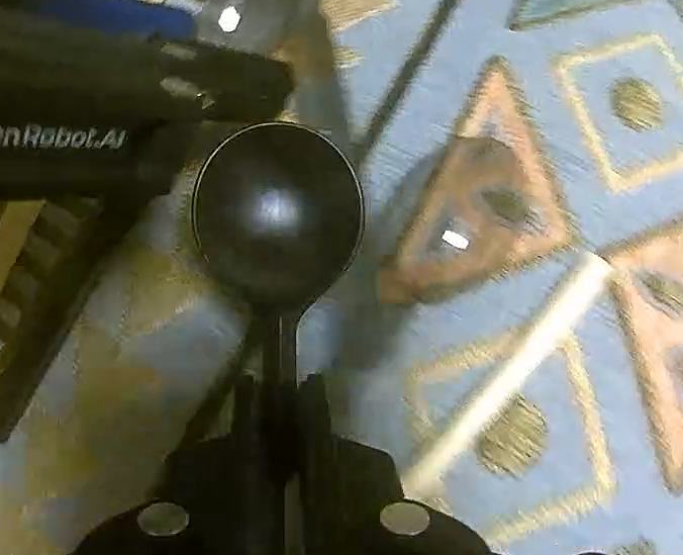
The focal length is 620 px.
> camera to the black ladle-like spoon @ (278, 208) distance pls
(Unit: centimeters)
About 12.9 centimeters from the camera.
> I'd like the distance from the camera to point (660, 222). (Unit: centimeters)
Around 14.2 centimeters.
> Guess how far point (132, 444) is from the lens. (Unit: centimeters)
It's 13.8 centimeters away.
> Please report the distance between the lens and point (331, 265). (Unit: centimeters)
Depth: 13.2 centimeters.
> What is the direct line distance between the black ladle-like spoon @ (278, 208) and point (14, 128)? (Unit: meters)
Roughly 0.060 meters.
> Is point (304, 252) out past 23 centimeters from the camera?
no
